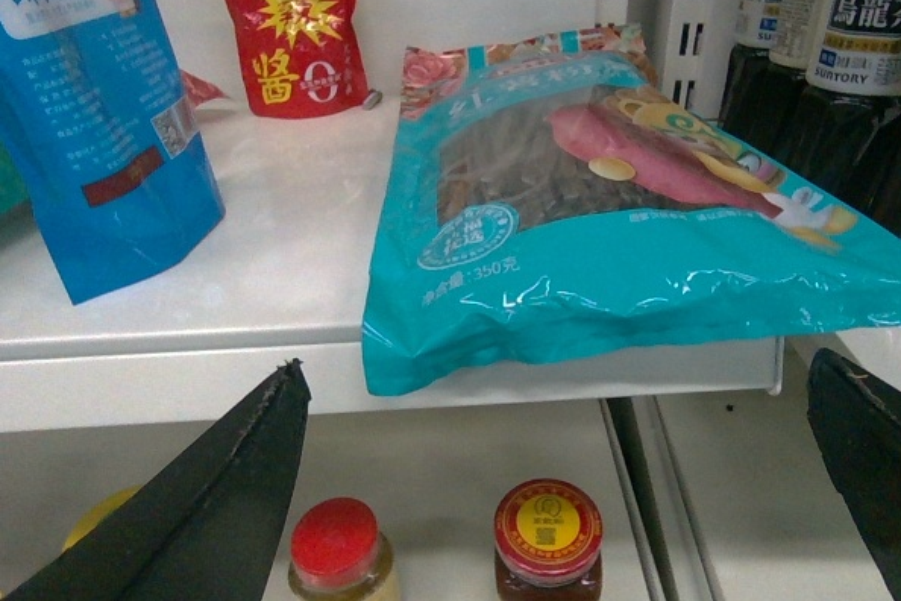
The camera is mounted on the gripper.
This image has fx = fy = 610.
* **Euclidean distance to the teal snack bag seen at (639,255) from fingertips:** 5 inches.
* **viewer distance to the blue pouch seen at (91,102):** 9 inches.
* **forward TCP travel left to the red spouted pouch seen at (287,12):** 16 inches.
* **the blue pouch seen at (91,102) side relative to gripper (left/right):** Left.
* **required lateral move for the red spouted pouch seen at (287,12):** Left.
